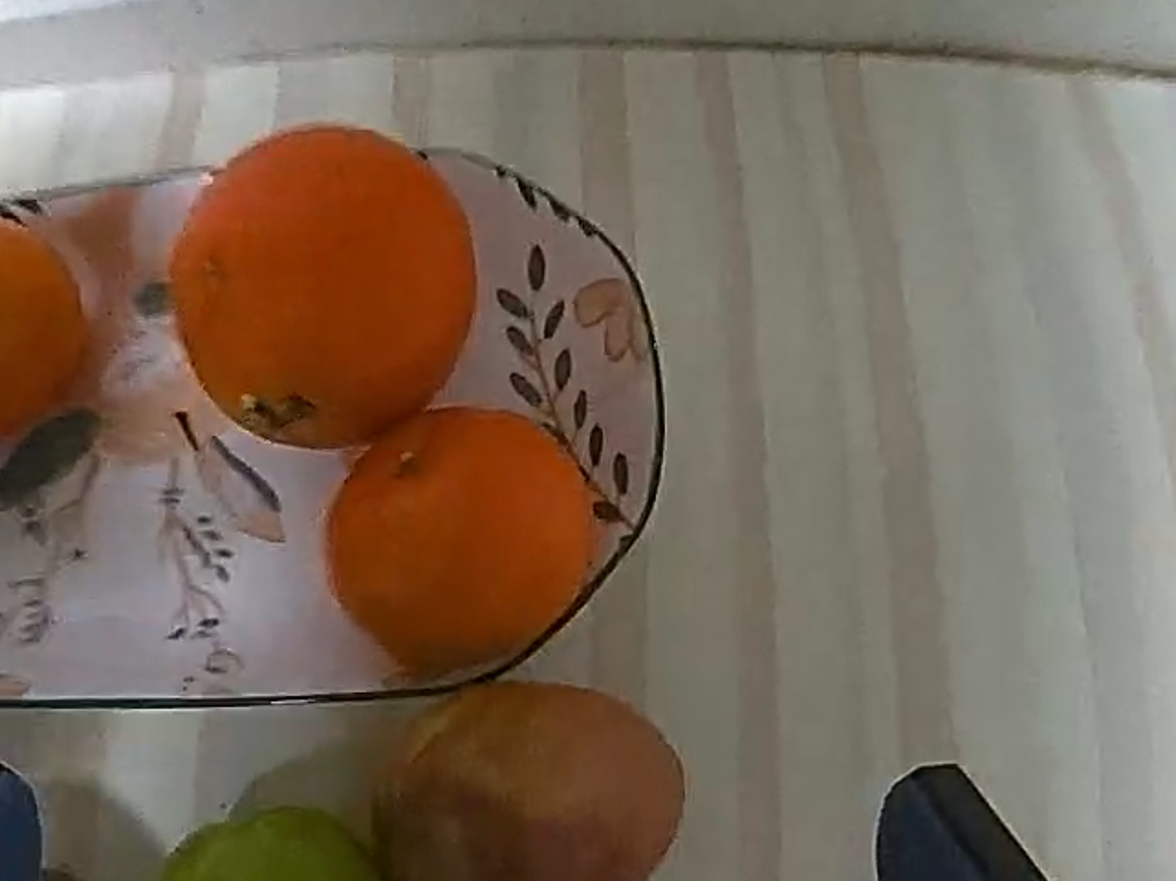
Q: Estimate the large orange near (325,257)'s real width, not how big it looks in the image. Give it in millimeters.
A: 73 millimeters.
Q: Which one is closer to the lens, the large orange near (325,257) or the fruit plate near (130,554), in this image?
A: The large orange.
